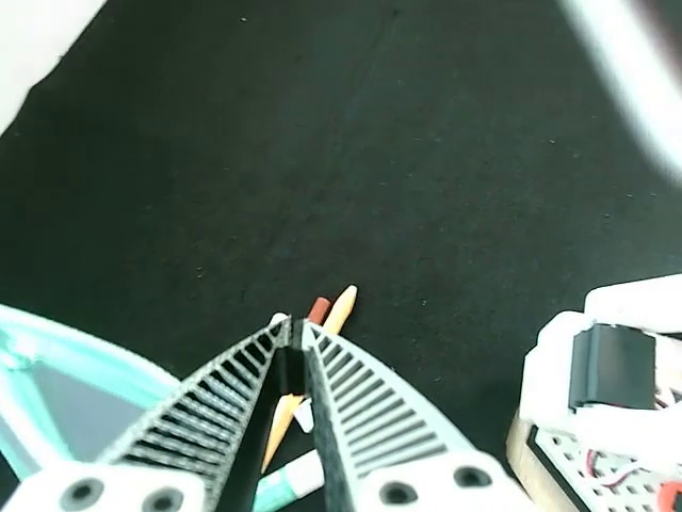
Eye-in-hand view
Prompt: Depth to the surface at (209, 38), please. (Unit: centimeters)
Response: 40 centimeters

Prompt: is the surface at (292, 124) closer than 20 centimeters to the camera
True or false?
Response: false

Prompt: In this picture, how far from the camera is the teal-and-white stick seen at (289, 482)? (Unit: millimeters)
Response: 290 millimeters

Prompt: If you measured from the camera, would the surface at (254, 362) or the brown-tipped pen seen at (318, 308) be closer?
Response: the surface at (254, 362)

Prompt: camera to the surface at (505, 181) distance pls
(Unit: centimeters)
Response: 34 centimeters

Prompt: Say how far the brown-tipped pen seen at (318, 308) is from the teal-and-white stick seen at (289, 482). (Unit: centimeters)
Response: 11 centimeters

